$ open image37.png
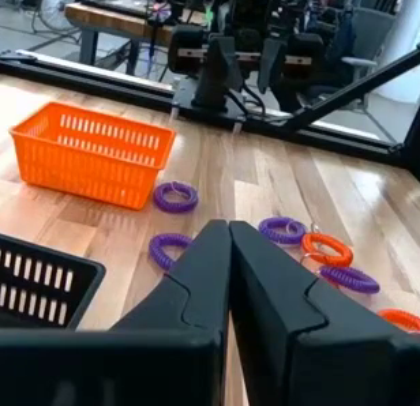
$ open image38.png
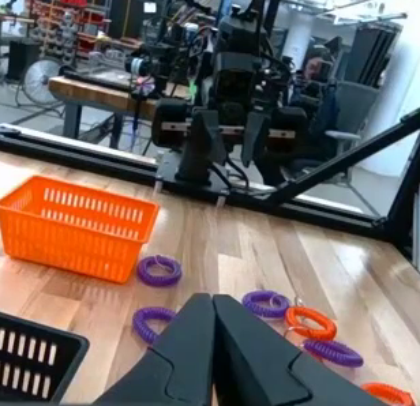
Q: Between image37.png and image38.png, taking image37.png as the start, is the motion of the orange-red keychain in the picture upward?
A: No
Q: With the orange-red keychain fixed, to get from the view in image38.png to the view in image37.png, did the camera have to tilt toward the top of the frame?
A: No
